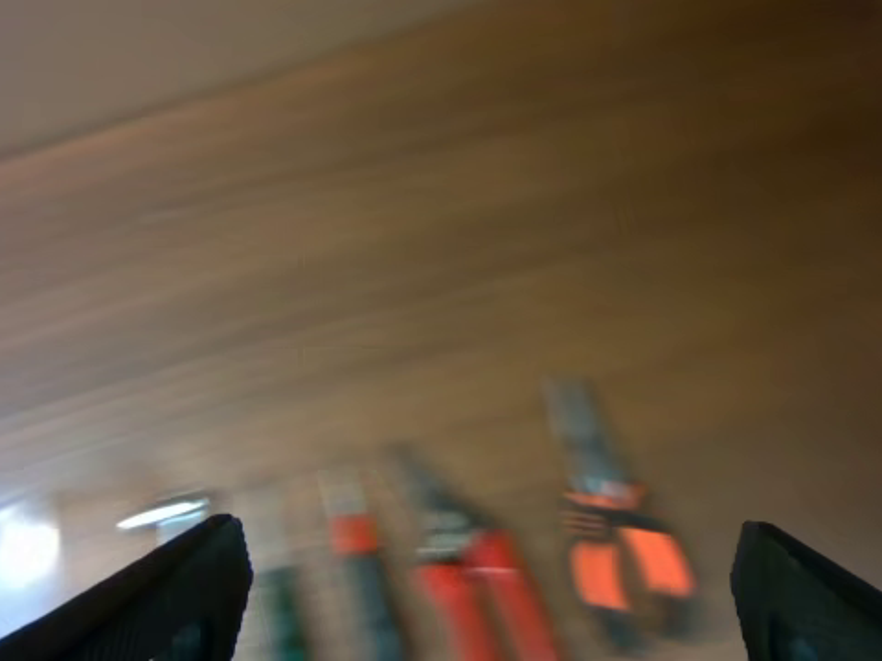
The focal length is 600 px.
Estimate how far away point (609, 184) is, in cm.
44.1
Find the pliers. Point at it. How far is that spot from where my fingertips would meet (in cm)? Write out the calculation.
Where the fingertips would meet: at (487, 547), depth: about 9.5 cm
Pliers: at (467, 553), depth: about 35.2 cm
Ahead = object depth - fingertip depth = 35.2 - 9.5 = 25.7 cm
Right of the fingertips: about -1.2 cm
Down from the fingertips: about 9.8 cm
Distance = sqrt(ahead^2 + right^2 + down^2) = sqrt(25.7^2 + (-1.2)^2 + 9.8^2) = 27.5 cm
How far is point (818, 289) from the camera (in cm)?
40.1
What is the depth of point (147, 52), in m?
0.456
